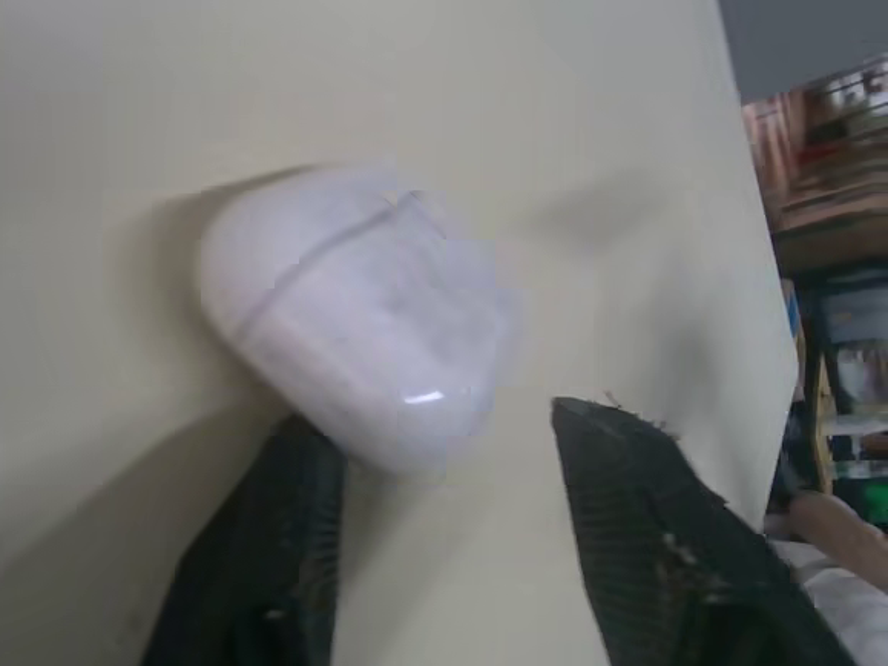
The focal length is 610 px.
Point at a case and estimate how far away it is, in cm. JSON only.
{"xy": [353, 355], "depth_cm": 7.6}
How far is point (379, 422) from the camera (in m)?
0.076
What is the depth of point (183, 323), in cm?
7.8
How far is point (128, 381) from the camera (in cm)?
7.4
